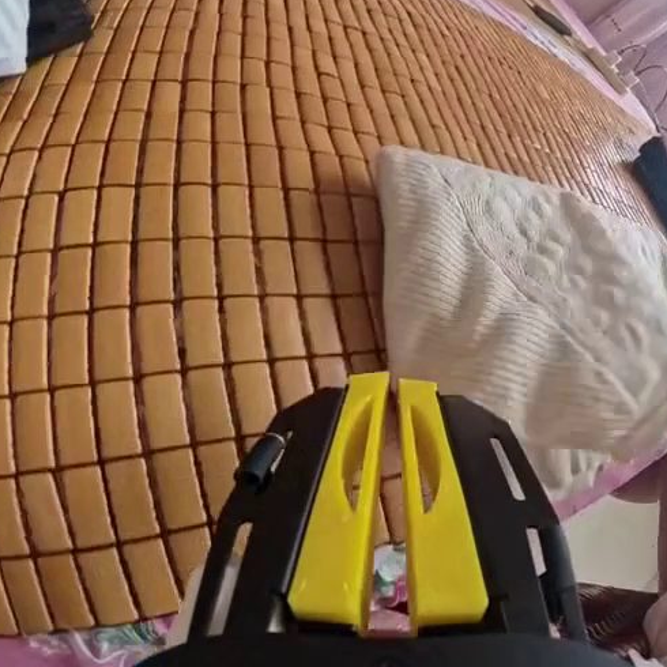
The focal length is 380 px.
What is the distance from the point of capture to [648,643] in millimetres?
258

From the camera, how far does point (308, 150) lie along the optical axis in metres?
0.300

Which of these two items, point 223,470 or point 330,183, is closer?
point 223,470

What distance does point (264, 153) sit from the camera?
27.9 cm

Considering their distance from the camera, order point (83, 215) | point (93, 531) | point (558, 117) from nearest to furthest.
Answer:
point (93, 531)
point (83, 215)
point (558, 117)

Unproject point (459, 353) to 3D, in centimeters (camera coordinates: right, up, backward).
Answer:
(8.2, -1.2, -24.2)

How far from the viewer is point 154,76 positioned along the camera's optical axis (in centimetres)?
27.3

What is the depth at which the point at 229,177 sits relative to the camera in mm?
259

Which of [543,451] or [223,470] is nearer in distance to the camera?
[223,470]

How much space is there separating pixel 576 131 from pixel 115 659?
910 millimetres

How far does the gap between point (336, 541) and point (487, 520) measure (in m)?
0.031

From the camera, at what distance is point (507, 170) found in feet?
1.366

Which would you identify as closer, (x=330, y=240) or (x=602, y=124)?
(x=330, y=240)

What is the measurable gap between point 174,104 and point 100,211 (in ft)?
0.386

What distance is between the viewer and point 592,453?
0.930 feet

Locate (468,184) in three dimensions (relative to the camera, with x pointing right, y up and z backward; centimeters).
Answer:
(10.0, 11.7, -27.2)

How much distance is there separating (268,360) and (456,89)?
1.491ft

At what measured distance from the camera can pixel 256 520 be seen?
0.240 ft

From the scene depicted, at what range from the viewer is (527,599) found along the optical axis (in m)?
0.050

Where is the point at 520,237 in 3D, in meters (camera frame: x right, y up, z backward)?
(0.143, 0.078, -0.271)

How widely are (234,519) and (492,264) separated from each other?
0.238 meters

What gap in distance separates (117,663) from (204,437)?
144 mm

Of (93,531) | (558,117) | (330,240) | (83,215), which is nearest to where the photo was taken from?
(93,531)
